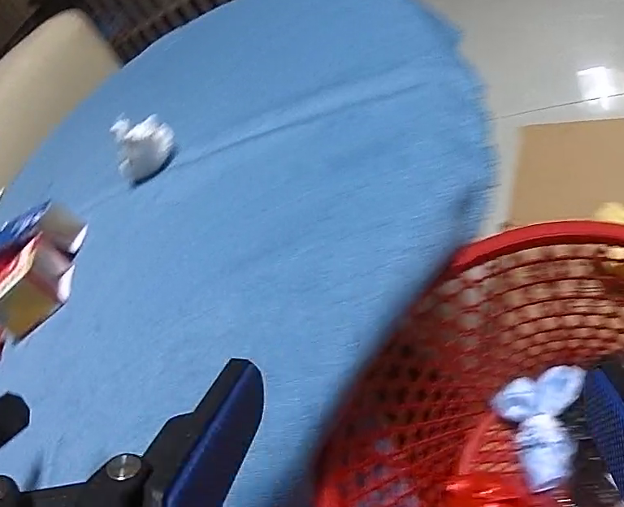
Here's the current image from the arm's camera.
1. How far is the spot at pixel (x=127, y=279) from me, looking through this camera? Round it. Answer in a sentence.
Looking through the camera, the spot at pixel (x=127, y=279) is about 14 inches away.
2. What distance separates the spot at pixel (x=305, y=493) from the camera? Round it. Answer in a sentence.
The camera depth at the spot at pixel (x=305, y=493) is 9 inches.
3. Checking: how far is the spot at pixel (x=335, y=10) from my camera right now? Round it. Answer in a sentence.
The depth of the spot at pixel (x=335, y=10) is 18 inches.
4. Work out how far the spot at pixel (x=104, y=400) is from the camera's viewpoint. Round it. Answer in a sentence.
The spot at pixel (x=104, y=400) appears at a camera distance of 11 inches.
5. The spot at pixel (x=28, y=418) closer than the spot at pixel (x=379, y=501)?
Yep.
